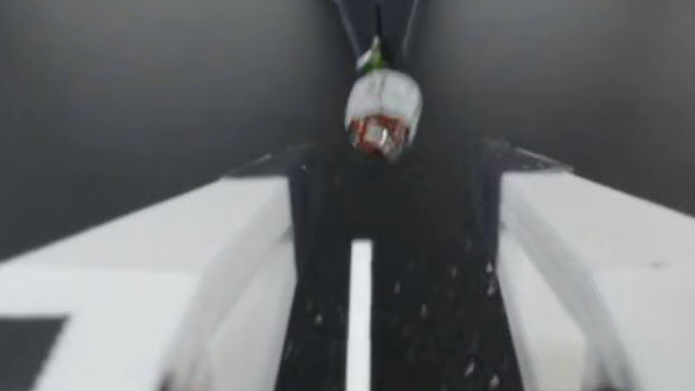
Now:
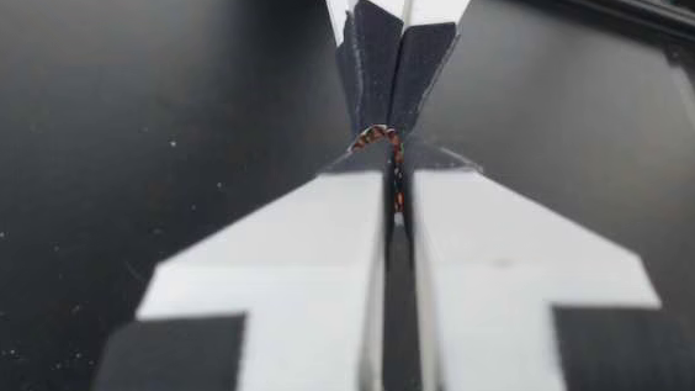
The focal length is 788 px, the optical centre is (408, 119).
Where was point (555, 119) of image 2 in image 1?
[652, 30]
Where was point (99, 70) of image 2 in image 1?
[213, 102]
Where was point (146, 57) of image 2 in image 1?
[250, 79]
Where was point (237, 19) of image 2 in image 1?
[323, 23]
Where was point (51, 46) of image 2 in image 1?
[168, 92]
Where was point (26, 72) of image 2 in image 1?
[153, 120]
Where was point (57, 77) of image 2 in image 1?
[179, 117]
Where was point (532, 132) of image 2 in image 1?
[631, 49]
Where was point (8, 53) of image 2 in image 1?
[134, 108]
